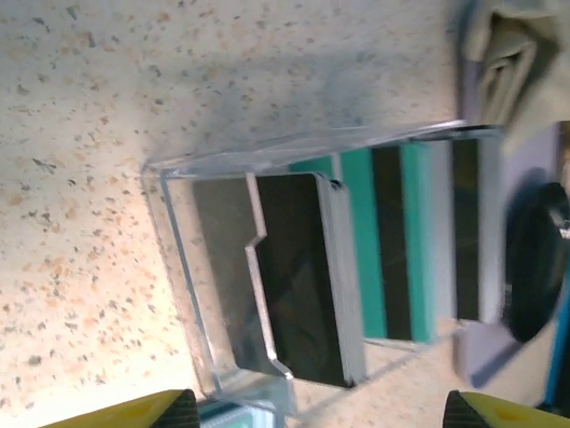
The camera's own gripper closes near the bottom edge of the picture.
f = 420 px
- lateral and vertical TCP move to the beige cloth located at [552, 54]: Right by 14 cm; up by 7 cm.
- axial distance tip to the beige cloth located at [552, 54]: 21 cm.
